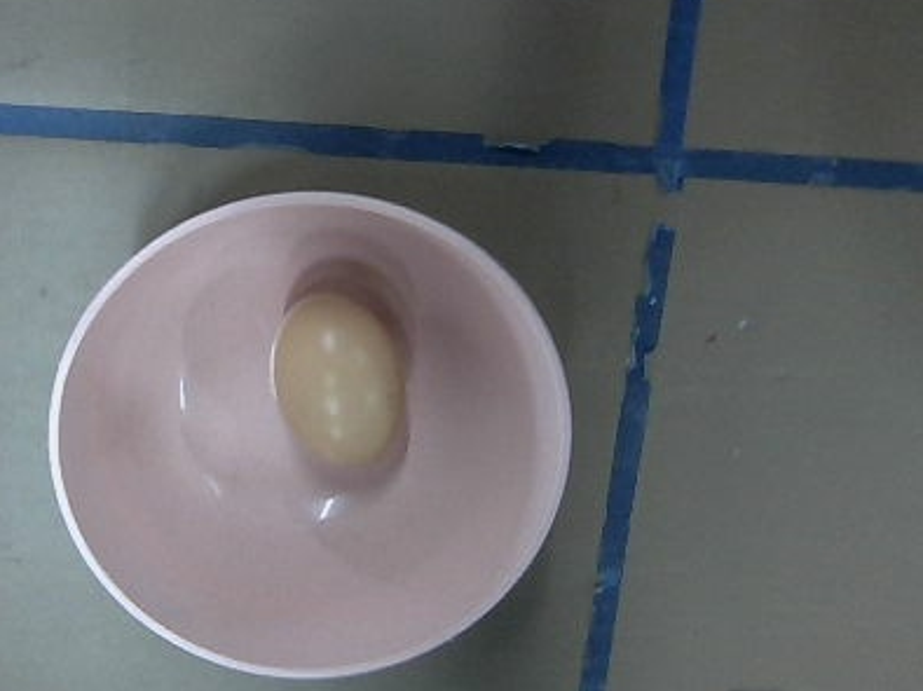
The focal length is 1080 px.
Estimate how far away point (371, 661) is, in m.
0.33
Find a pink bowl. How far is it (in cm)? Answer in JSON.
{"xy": [275, 563], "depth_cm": 36.5}
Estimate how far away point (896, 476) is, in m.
0.39
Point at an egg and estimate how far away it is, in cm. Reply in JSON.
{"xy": [336, 361], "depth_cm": 33.6}
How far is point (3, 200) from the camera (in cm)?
35.5
